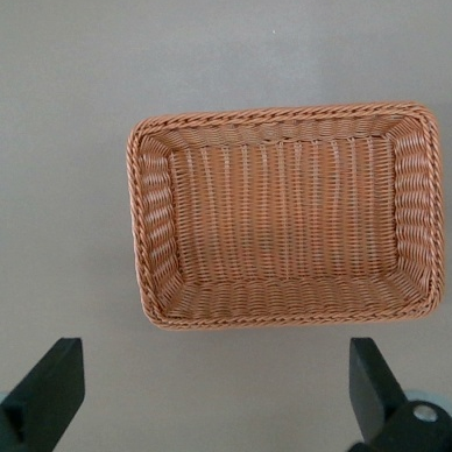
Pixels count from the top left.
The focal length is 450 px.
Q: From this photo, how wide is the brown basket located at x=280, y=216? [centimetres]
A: I'd say 23.5 centimetres.
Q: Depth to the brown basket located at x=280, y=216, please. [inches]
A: I'd say 21.8 inches.
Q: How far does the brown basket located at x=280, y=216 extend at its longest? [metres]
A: 0.334 metres.
